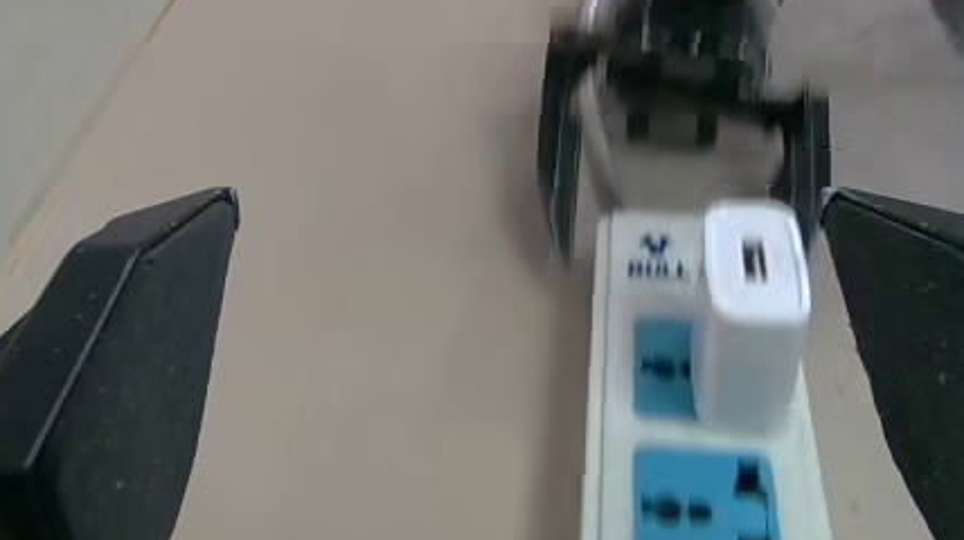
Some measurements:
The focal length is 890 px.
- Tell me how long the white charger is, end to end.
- 59 millimeters.
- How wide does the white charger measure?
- 22 millimeters.
